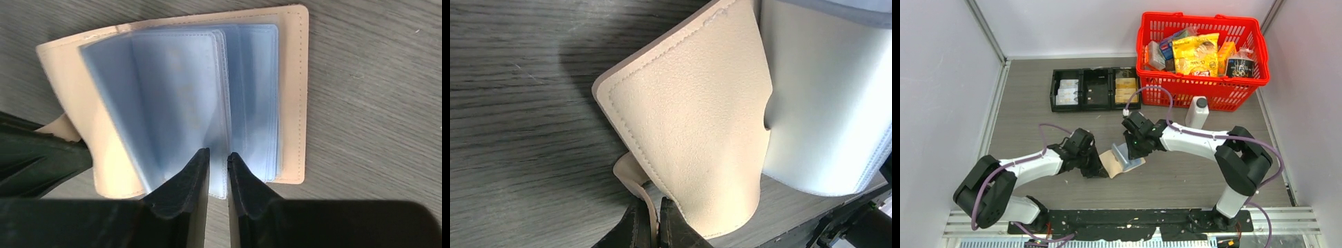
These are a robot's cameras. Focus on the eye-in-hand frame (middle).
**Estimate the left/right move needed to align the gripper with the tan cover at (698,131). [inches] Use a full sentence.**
Compared with the fingertips, the tan cover at (698,131) sits off to the side by 0.7 inches right.

